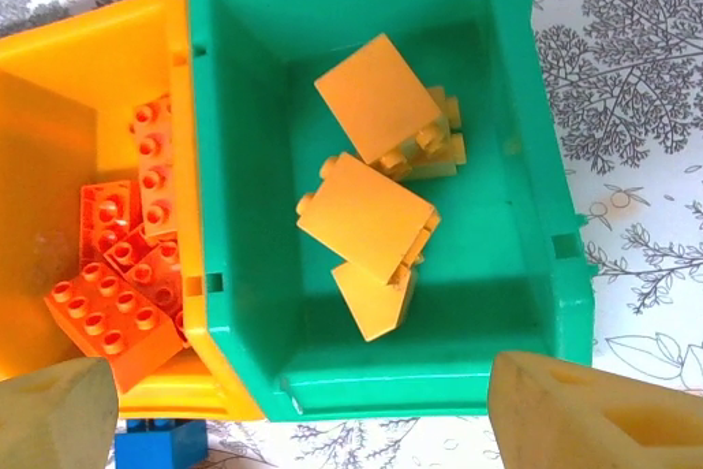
From the camera's perspective, is 'to the left of the blue brick @ column 160, row 449' a wrong description of where the yellow-orange lego @ column 361, row 213 is?
=> yes
If the image's left-right axis were reversed, which side of the yellow-orange lego @ column 361, row 213 would the blue brick @ column 160, row 449 be on: right or left?
=> right
